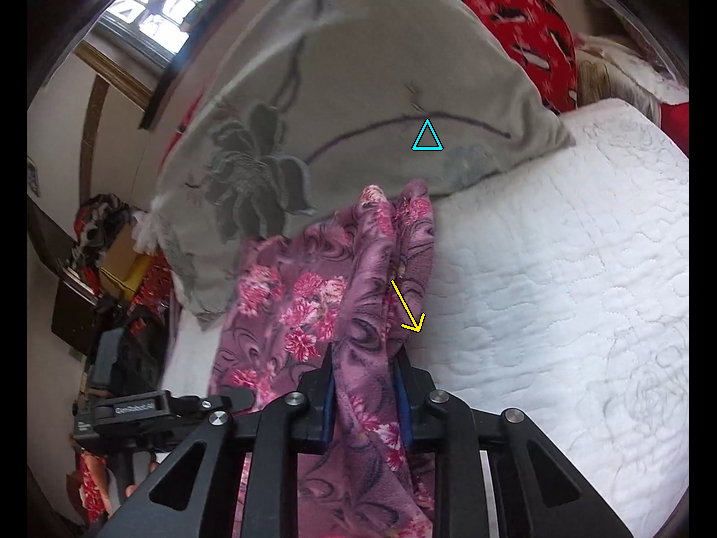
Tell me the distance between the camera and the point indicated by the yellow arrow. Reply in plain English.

The depth of the point indicated by the yellow arrow is 179mm.

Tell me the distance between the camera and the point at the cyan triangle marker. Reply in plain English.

The point at the cyan triangle marker appears at a camera distance of 188mm.

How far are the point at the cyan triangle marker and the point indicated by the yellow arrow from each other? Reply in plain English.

The actual distance between the point at the cyan triangle marker and the point indicated by the yellow arrow is close to 164mm.

